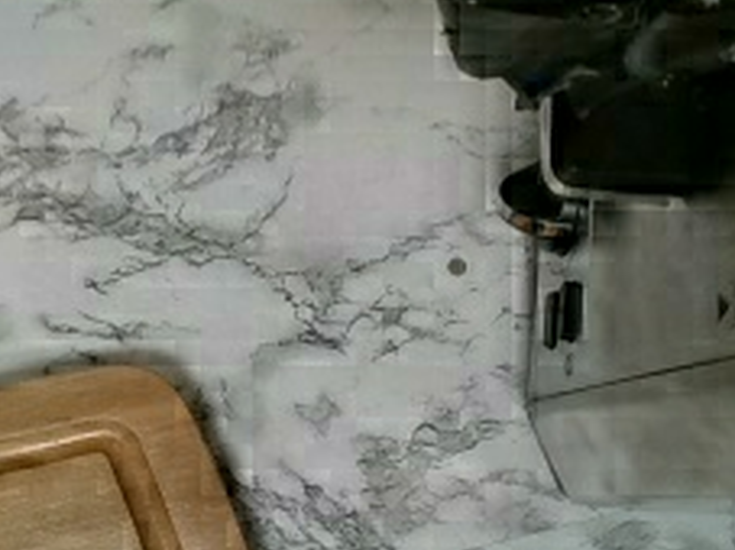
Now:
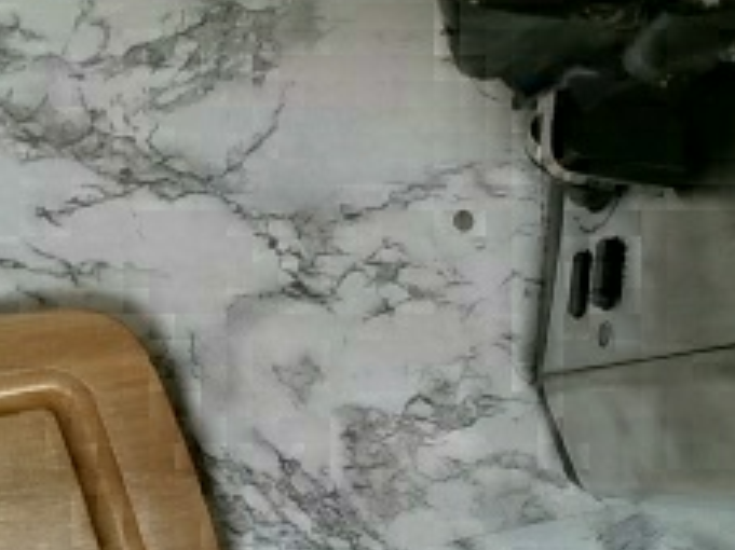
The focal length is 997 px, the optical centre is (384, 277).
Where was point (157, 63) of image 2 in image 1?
[182, 148]
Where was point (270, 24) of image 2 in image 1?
[277, 107]
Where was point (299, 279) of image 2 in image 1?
[313, 327]
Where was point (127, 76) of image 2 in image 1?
[157, 161]
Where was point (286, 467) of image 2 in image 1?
[310, 492]
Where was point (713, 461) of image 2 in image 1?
[653, 465]
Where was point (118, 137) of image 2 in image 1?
[151, 215]
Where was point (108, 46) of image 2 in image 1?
[140, 138]
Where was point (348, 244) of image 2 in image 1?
[354, 293]
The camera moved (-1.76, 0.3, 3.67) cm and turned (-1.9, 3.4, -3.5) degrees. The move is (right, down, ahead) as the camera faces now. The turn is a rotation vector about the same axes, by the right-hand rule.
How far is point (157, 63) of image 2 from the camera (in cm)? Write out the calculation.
In image 1: (182, 148)
Lens distortion: small
Corrected for the turn = (182, 148) rotated by (1.9, -3.4, 3.5) degrees = (128, 98)
Disparity in y = 98 - 63 = 35 px
Pixels from centre = 98 - 277 = -179 px
Depth = (focal length * move down - pixels from centre * move ahead) / disparity = (997 * 0.3 - (-179) * 3.67) / 35 = (299.1 - (-656.93)) / 35 = 956.03 / 35 = 27.3 cm
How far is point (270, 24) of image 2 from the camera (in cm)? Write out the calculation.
In image 1: (277, 107)
Lens distortion: small
Corrected for the turn = (277, 107) rotated by (1.9, -3.4, 3.5) degrees = (228, 63)
Disparity in x = 228 - 270 = -42 px
Pixels from centre = 228 - 384 = -156 px
Depth = (focal length * move right - pixels from centre * move ahead) / disparity = (997 * (-1.76) - (-156) * 3.67) / (-42) = (-1754.72 - (-572.52)) / (-42) = -1182.2 / (-42) = 28.1 cm
